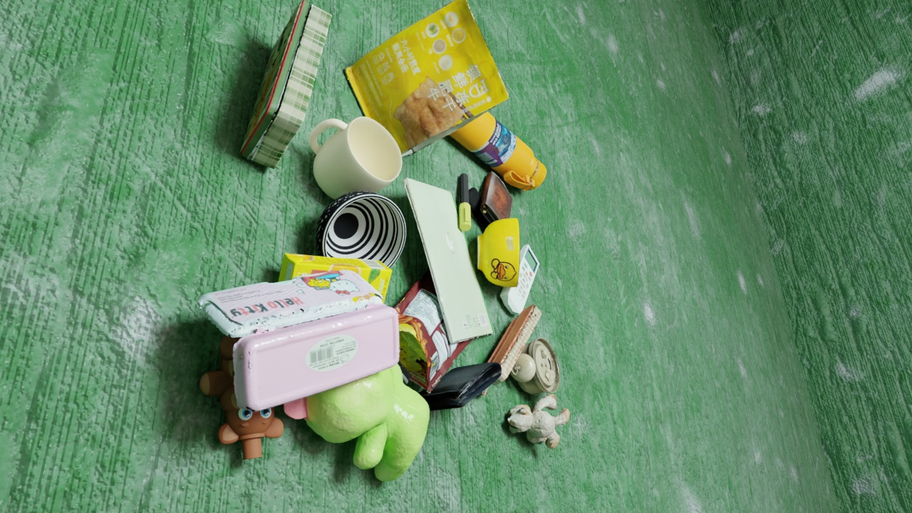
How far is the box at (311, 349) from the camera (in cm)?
69.1
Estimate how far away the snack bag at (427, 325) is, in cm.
95.3
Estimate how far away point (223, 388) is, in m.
0.658
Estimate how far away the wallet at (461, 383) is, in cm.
92.2
